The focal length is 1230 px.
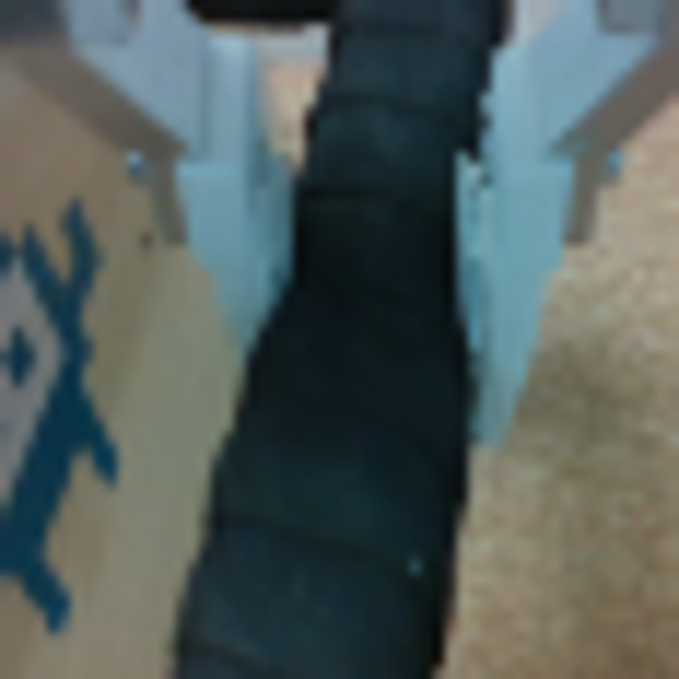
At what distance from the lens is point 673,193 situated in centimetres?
38.3

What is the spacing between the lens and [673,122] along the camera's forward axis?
1.326 feet

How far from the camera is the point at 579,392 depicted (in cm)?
33.8

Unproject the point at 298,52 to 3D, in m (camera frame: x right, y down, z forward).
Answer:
(-0.013, -0.092, 0.399)

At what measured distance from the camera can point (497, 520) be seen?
31.6 centimetres

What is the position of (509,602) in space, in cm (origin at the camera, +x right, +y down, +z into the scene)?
(4.2, 6.5, 30.0)

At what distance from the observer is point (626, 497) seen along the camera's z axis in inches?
12.35

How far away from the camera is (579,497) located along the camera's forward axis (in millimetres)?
316

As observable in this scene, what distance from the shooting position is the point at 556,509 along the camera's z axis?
1.033 ft

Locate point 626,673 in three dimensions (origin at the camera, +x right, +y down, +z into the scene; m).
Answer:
(0.067, 0.078, 0.283)

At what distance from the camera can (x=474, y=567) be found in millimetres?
308

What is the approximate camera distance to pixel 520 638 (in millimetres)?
293
